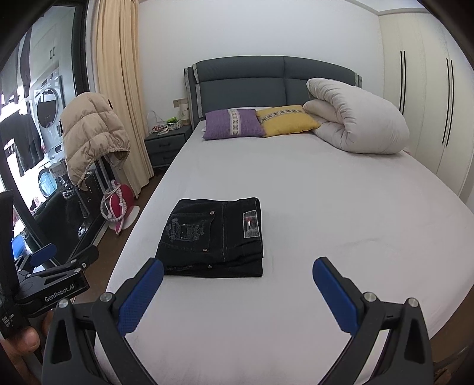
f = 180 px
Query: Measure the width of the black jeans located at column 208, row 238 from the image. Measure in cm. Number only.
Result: 24.4
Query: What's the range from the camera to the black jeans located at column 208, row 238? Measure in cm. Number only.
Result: 43.4
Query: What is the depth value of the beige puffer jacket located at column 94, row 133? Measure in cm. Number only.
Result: 86.4
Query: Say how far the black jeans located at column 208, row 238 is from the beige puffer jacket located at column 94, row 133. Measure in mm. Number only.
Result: 1125
